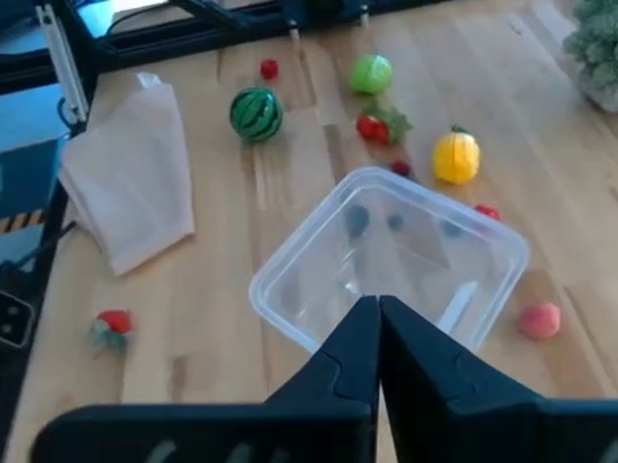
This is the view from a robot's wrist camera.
Q: which direction does the small round red toy tomato at pixel <269, 68> need to be dragged to reach the red berry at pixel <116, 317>, right or left?
A: left
Q: Relative to the red berry, is the small round red toy tomato at pixel <269, 68> up or down in the image?
A: up
Q: Using the green toy ball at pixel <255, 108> as the anchor, which vertical direction in the image is the red berry? Answer up or down.
A: down
Q: Given that the green toy ball won't move, must the red berry go left or right to reach it?
A: right
Q: Is the width of the green toy ball smaller than 120 mm? True or false?
A: True
Q: Benchmarked against the red berry, is the small round red toy tomato at pixel <269, 68> farther or closer from the viewer's standpoint?
A: farther
